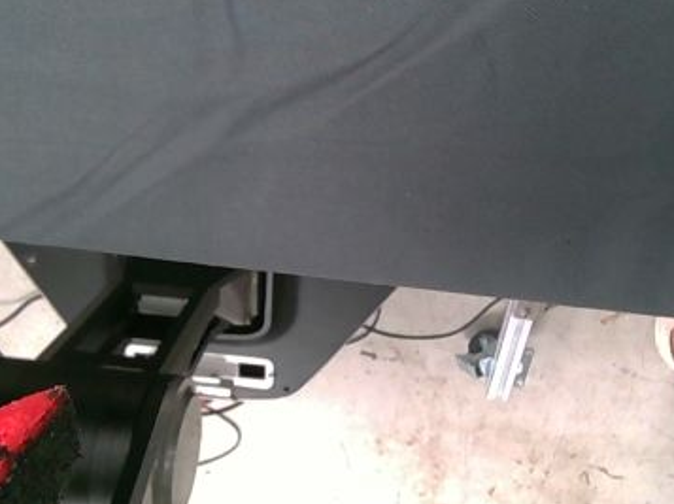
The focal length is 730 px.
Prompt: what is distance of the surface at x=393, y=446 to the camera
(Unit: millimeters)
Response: 1439 mm

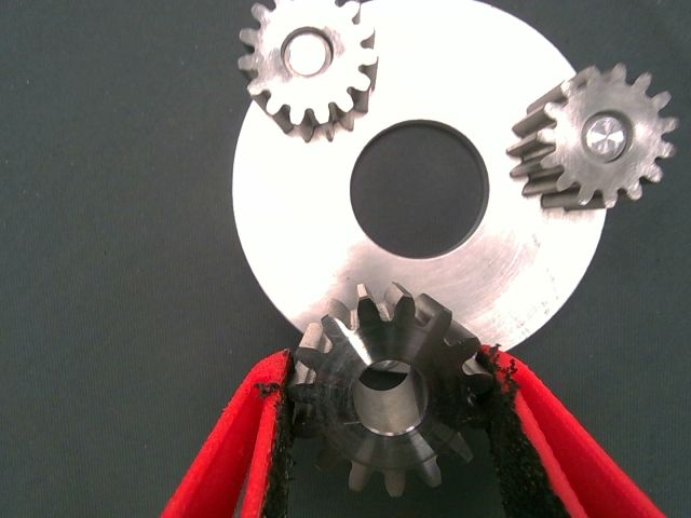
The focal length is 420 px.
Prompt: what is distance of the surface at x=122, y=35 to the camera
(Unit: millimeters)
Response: 165 mm

